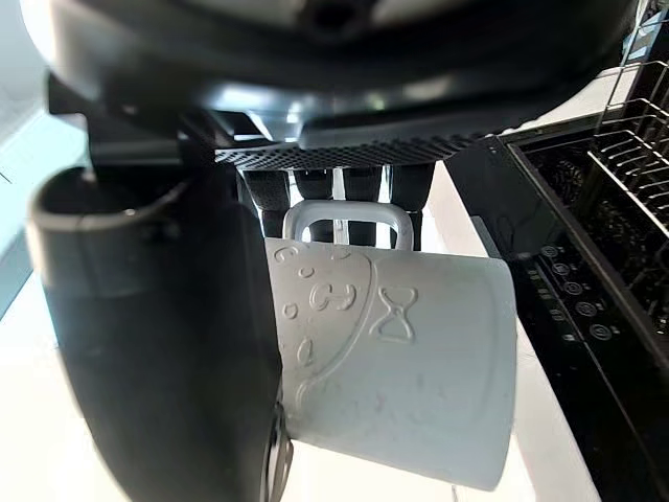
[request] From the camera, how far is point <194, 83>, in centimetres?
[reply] I'd say 4.4 cm.
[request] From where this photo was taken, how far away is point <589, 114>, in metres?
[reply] Somewhere near 0.484 m.
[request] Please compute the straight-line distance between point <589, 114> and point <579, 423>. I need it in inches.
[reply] Just about 18.2 in.
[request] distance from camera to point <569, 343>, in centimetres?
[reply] Somewhere near 29.8 cm.
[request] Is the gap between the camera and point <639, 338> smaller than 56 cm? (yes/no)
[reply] Yes.
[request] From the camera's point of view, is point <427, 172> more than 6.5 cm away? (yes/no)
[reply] Yes.
